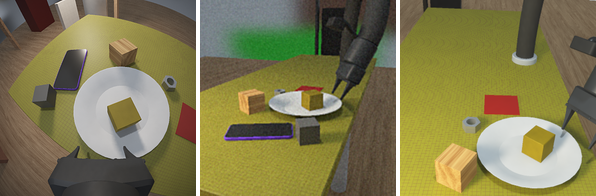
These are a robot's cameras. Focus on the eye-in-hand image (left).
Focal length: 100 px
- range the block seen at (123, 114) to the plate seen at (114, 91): 9 cm.
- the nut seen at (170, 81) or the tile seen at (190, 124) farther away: The nut.
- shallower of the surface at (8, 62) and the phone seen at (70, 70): The phone seen at (70, 70).
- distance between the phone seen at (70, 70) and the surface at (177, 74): 34 cm.
